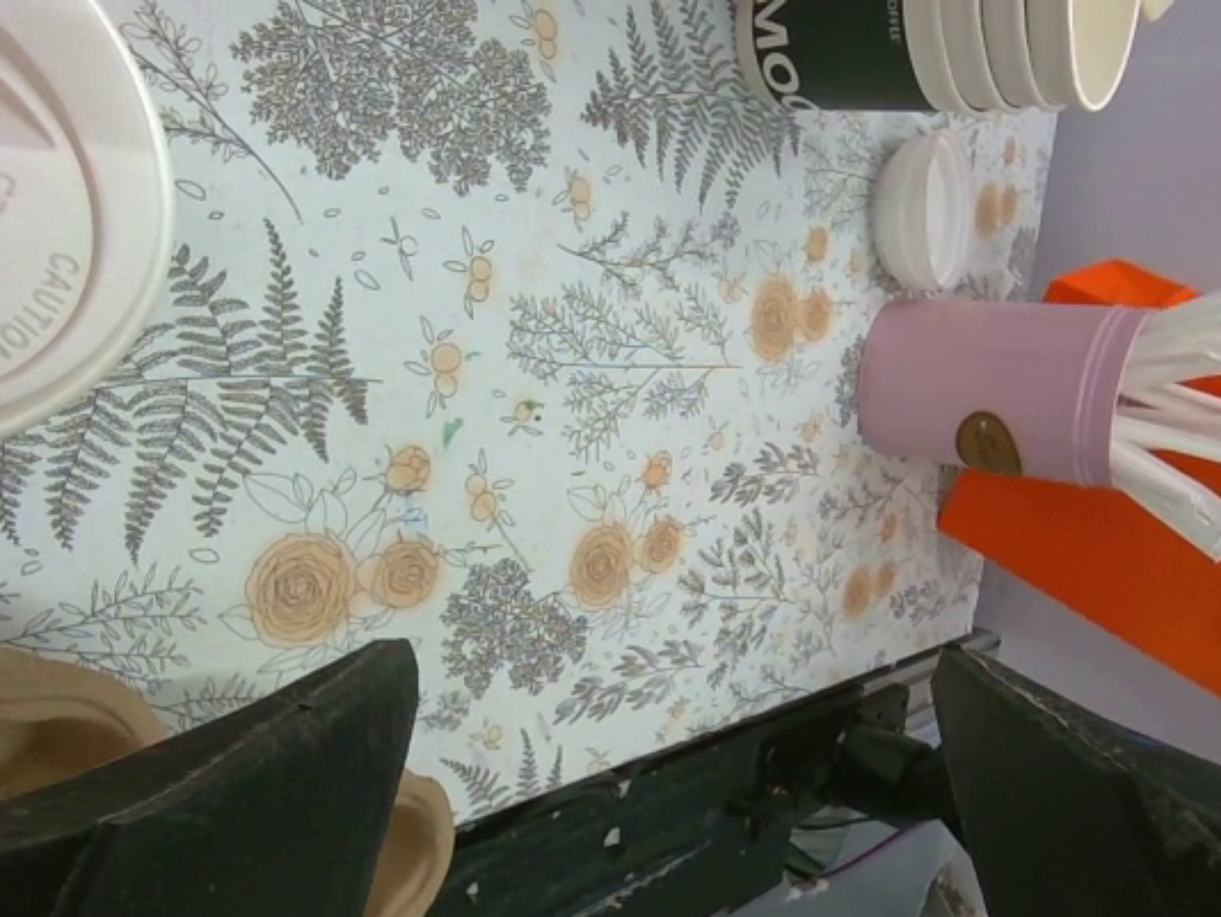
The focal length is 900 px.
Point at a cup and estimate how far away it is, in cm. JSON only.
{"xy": [993, 387], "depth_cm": 51.5}
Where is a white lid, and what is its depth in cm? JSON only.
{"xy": [922, 193], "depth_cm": 51.5}
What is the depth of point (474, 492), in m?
0.356
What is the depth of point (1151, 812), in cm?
8.2
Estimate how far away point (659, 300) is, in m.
0.415
